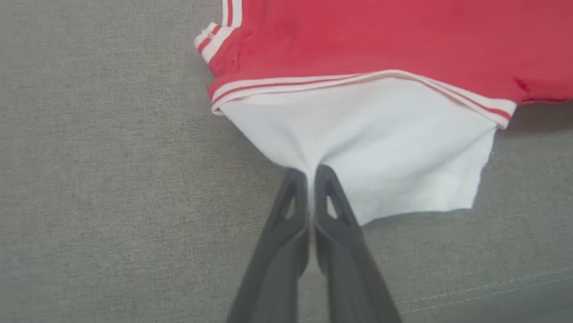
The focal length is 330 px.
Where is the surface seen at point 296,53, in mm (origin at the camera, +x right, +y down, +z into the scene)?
(6, -75, 232)

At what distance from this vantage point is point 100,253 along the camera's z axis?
0.207 m

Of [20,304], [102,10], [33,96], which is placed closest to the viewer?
[20,304]

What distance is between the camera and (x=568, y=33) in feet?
0.855

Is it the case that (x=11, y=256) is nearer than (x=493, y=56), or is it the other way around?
(x=11, y=256)

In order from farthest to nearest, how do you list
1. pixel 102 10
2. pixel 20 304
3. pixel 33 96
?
pixel 102 10, pixel 33 96, pixel 20 304

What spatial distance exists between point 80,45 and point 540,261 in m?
0.361

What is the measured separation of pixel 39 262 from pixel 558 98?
1.177 feet

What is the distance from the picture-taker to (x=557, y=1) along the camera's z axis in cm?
28.5

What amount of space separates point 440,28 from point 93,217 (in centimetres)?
28.4

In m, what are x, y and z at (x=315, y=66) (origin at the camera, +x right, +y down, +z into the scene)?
(0.019, -0.063, 0.221)

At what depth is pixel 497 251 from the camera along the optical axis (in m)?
0.215

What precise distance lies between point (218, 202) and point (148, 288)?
63mm

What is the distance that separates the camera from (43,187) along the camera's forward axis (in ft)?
0.711

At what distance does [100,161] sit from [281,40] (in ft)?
0.478

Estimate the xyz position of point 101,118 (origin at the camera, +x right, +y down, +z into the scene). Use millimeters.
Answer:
(-124, -29, 232)

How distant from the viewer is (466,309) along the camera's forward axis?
8.00 inches

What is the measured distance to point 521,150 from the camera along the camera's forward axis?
23.7 cm

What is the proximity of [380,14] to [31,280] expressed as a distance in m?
0.294

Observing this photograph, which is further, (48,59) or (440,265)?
(48,59)

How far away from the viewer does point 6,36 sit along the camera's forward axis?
10.00 inches

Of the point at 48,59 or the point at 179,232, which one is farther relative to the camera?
the point at 48,59

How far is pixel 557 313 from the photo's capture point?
0.667ft
